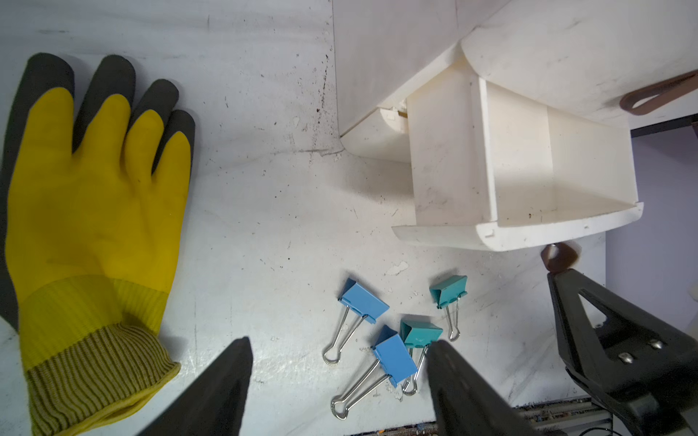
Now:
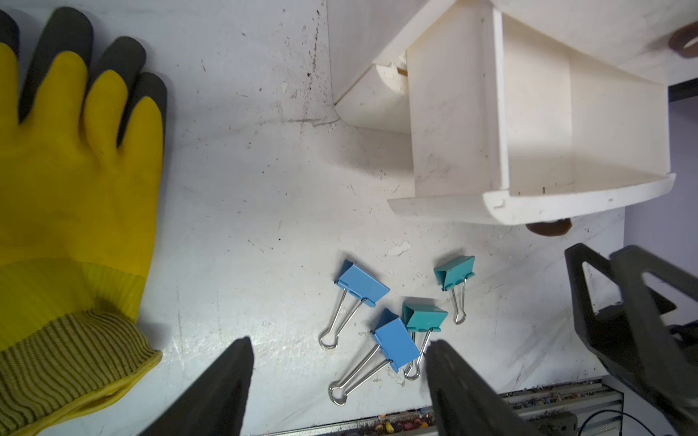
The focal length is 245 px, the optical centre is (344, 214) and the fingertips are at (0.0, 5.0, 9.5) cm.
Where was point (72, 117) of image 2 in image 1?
[115, 149]
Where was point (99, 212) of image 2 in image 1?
[132, 233]
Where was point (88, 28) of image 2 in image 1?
[132, 73]
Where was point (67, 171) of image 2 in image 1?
[109, 197]
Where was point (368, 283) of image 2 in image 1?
[369, 300]
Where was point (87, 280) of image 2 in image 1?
[117, 295]
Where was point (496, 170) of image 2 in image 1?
[486, 205]
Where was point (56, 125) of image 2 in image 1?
[102, 156]
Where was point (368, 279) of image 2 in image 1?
[369, 297]
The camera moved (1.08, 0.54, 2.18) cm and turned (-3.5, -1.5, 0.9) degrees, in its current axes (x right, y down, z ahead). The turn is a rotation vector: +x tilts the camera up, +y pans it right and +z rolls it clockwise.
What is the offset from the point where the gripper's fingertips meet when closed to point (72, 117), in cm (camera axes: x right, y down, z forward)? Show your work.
Match in image 1: (115, 149)
Lens distortion: small
With the camera's turn undone = (115, 149) rotated by (3.5, 1.5, -0.9) degrees = (122, 138)
Disparity in x = 122 - 72 = 50 px
Pixels from centre = 122 - 344 = -222 px
Depth = (focal length * move right - pixels from centre * move ahead) / disparity = (245 * 1.08 - (-222) * 2.18) / 50 = (264.6 - (-483.96)) / 50 = 748.56 / 50 = 15.0 cm
Right of the camera ~ -16.7 cm
Down from the camera ~ -5.6 cm
From the fingertips = (right, down, depth) - fingertips = (-16.7, -5.6, 15.0) - (0.0, 5.0, 9.5) = (-16.7, -10.6, 5.5) cm
Between the fingers? no
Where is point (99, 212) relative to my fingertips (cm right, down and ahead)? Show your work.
Match in image 1: (132, 233)
Lens distortion: small
With the camera's turn undone = (132, 233) rotated by (3.5, 1.5, -0.9) degrees = (144, 221)
Disparity in x = 144 - 99 = 45 px
Pixels from centre = 144 - 344 = -200 px
Depth = (focal length * move right - pixels from centre * move ahead) / disparity = (245 * 1.08 - (-200) * 2.18) / 45 = (264.6 - (-436)) / 45 = 700.6 / 45 = 15.6 cm
Right of the camera = (x - centre x) * depth / focal length = (99 - 344) * 15.6 / 245 = -15.6 cm
Down from the camera = (y - centre y) * depth / focal length = (212 - 214) * 15.6 / 245 = -0.1 cm
From the fingertips = (right, down, depth) - fingertips = (-15.6, -0.1, 15.6) - (0.0, 5.0, 9.5) = (-15.6, -5.1, 6.1) cm
Between the fingers? no
